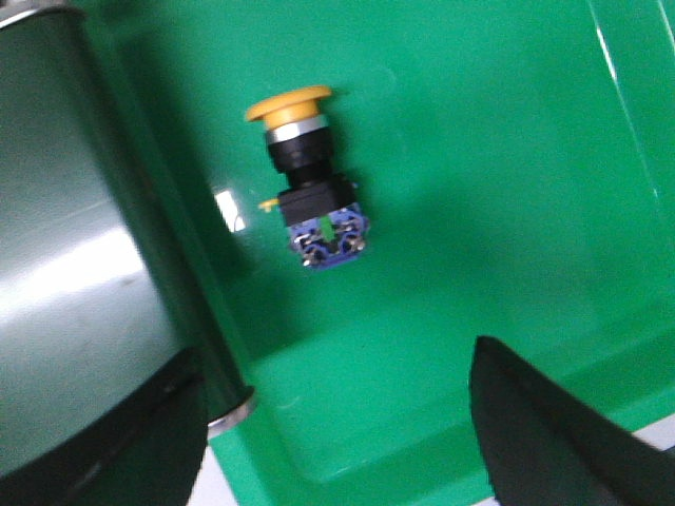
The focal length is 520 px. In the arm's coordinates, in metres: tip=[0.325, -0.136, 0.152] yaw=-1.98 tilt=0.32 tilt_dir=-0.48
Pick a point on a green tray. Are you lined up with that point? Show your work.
Green tray: at (504, 129)
Where the gripper would land: (338, 295)
Gap right in the picture ≈ 0.083 m
Gap up in the picture ≈ 0.080 m
Picture right, in the arm's axes = (cos(yaw), sin(yaw)) = (cos(-1.98), sin(-1.98)) = (-0.398, -0.917)
Picture up, in the arm's axes = (-sin(yaw), cos(yaw)) = (0.917, -0.398)
Move = gap right × picture right + gap up × picture up = 0.083 × (-0.398, -0.917) + 0.080 × (0.917, -0.398) = (0.040, -0.108) m
Target = tip + move = (0.325, -0.136) + (0.040, -0.108) = (0.365, -0.244) m
Length of the move = √(0.040² + (-0.108)²) = 0.115 m
Lined up (within 0.02 m)? 0.115 ≥ 0.02, so no
